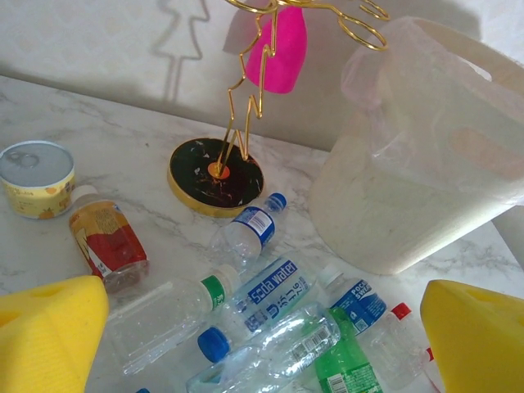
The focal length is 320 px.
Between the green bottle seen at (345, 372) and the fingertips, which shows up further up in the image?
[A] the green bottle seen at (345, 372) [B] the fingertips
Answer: [B] the fingertips
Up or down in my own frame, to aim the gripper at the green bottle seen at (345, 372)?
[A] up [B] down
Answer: [B] down
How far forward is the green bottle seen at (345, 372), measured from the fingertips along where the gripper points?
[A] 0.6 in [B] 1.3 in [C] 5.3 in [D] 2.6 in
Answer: [C] 5.3 in
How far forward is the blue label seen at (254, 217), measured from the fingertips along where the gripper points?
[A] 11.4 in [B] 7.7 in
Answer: [A] 11.4 in
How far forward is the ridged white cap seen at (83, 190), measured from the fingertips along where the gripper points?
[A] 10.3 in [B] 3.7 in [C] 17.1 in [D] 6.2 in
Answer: [A] 10.3 in
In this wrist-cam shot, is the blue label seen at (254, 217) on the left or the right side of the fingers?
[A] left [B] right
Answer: [A] left
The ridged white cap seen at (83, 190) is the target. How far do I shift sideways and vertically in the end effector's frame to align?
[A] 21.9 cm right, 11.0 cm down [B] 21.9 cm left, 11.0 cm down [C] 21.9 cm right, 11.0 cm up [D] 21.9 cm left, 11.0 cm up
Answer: [B] 21.9 cm left, 11.0 cm down
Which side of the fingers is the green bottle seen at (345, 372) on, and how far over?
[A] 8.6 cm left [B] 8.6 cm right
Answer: [B] 8.6 cm right
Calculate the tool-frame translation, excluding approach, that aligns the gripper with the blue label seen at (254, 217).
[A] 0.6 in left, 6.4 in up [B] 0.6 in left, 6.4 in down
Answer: [B] 0.6 in left, 6.4 in down
